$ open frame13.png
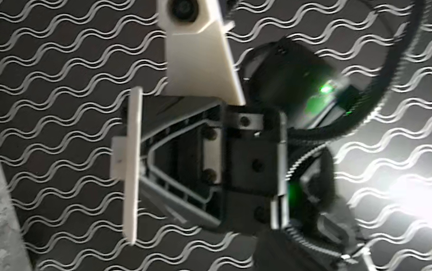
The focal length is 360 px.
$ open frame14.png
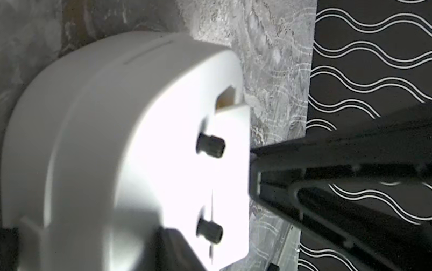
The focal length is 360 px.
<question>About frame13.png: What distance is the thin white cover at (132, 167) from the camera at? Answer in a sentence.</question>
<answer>The distance between the camera and the thin white cover at (132, 167) comes out to 17.3 centimetres.</answer>
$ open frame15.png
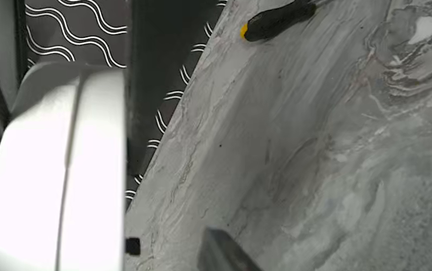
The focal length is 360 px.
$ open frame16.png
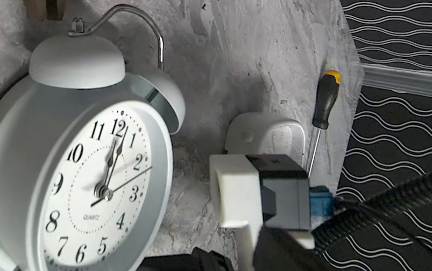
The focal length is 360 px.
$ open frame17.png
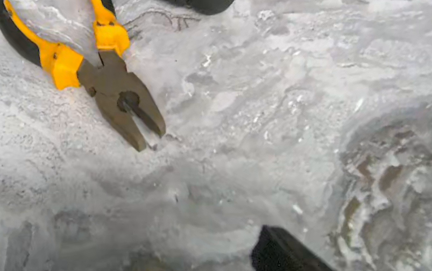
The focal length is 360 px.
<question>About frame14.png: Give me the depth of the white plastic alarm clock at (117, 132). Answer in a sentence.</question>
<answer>The camera sees the white plastic alarm clock at (117, 132) at a depth of 8.1 centimetres.</answer>
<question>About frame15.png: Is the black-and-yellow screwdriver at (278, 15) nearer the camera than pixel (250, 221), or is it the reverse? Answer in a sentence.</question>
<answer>Depth-wise, of the black-and-yellow screwdriver at (278, 15) and pixel (250, 221), the nearer is pixel (250, 221).</answer>
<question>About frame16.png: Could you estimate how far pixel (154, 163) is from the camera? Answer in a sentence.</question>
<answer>Looking through the camera, pixel (154, 163) is about 22.6 centimetres away.</answer>
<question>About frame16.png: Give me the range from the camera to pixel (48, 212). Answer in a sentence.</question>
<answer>The picture puts pixel (48, 212) at a depth of 16.6 centimetres.</answer>
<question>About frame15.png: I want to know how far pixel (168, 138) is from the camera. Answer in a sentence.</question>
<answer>Relative to the camera, pixel (168, 138) sits at a depth of 53.1 centimetres.</answer>
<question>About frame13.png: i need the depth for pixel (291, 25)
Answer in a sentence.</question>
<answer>The camera is separated from pixel (291, 25) by 74.6 centimetres.</answer>
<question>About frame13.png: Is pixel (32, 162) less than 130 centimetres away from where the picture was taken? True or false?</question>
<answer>True</answer>
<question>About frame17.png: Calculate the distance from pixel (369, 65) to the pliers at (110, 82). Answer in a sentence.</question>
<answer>A straight line from pixel (369, 65) to the pliers at (110, 82) would be 13.4 centimetres long.</answer>
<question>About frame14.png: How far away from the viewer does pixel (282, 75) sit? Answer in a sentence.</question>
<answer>The depth of pixel (282, 75) is 38.0 centimetres.</answer>
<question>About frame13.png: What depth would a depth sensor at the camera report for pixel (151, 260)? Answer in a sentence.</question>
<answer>From the lens, pixel (151, 260) is about 75.6 centimetres away.</answer>
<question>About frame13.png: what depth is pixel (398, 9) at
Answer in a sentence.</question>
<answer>From where the picture was taken, pixel (398, 9) is about 80.4 centimetres away.</answer>
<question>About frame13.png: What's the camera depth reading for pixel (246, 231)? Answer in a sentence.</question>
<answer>Pixel (246, 231) is at a depth of 25.5 centimetres.</answer>
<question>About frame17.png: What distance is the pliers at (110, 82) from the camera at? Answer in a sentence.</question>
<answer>The distance between the lens and the pliers at (110, 82) is 18.7 centimetres.</answer>
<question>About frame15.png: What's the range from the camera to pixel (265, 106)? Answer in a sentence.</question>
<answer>From the look of it, pixel (265, 106) is 40.3 centimetres from the camera.</answer>
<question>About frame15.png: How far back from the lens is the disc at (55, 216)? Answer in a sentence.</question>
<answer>The z-distance from the camera to the disc at (55, 216) is 9.0 centimetres.</answer>
